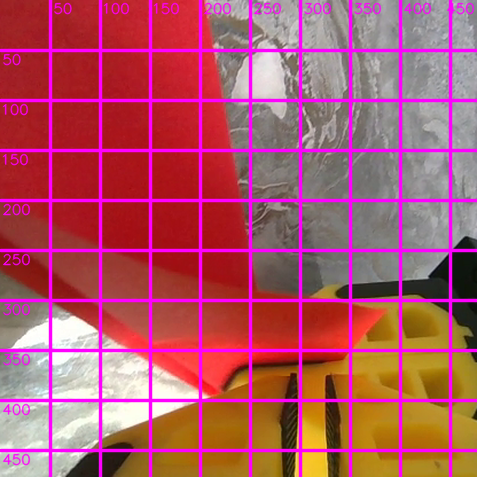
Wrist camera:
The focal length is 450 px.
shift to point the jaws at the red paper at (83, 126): 4.1 cm to the left / 5.4 cm up
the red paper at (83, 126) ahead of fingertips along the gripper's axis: 1.1 cm
